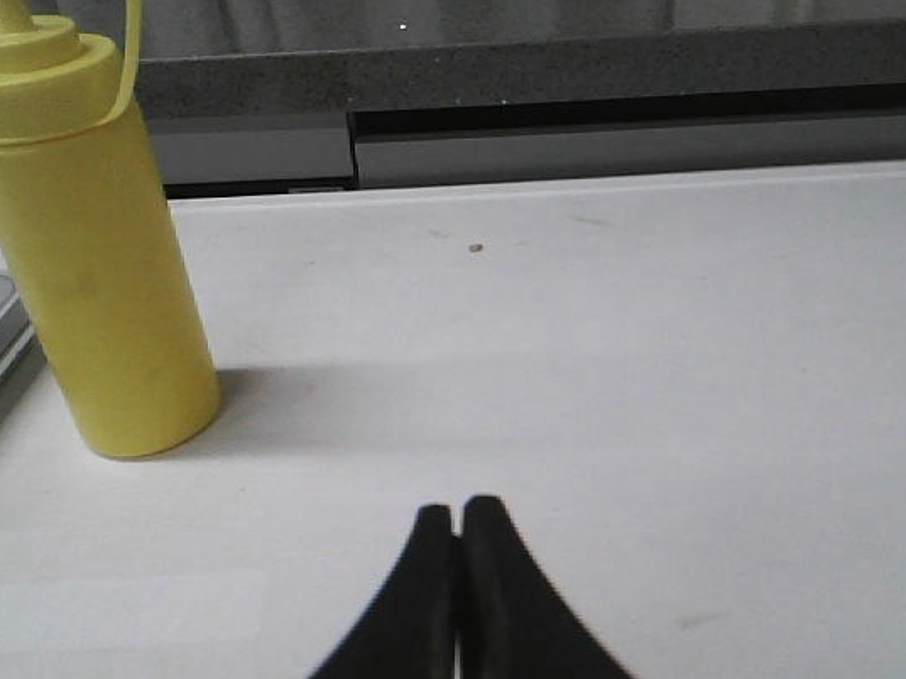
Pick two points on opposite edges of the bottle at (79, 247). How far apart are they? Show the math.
Actual size ~ 17.5 cm
Edge pixels: (37, 16), (118, 458)
Apparent size = sqrt((118 - 37)**2 + (458 - 16)**2) = 449 px
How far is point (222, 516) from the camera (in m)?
0.33
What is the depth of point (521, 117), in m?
0.56
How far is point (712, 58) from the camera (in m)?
0.51
